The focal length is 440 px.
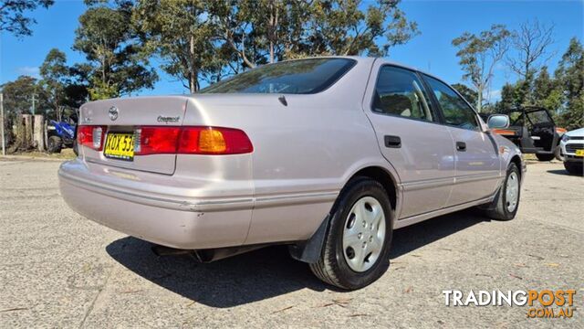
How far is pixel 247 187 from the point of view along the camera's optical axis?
2.08m

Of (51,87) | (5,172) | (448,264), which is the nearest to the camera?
(448,264)

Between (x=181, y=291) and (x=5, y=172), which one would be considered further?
(x=5, y=172)

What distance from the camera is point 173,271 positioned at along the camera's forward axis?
297 centimetres

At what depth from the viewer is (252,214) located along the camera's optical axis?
211cm

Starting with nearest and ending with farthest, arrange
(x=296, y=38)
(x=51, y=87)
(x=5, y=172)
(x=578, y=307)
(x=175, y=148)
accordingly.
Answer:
(x=175, y=148) < (x=578, y=307) < (x=5, y=172) < (x=296, y=38) < (x=51, y=87)

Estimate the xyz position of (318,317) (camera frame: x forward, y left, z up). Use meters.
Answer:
(2.32, -0.14, -0.82)

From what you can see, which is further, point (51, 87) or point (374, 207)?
point (51, 87)

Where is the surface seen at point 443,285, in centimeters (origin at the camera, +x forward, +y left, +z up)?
(281, -98, -78)

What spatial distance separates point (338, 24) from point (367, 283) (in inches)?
816

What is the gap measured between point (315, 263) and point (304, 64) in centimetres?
147

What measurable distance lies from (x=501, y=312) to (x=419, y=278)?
58cm

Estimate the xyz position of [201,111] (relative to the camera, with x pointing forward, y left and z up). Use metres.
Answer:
(2.08, 0.43, 0.25)

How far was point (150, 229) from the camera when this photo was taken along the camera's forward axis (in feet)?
6.95

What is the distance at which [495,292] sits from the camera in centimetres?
271

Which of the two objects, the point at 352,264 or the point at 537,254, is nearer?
the point at 352,264

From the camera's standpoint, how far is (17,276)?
2820 millimetres

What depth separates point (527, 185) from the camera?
8297 mm

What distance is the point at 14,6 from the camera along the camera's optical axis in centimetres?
2197

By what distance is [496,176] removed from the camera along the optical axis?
4398mm

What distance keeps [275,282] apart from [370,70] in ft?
5.07

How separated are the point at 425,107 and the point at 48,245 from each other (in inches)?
128

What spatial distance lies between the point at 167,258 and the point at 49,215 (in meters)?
2.26
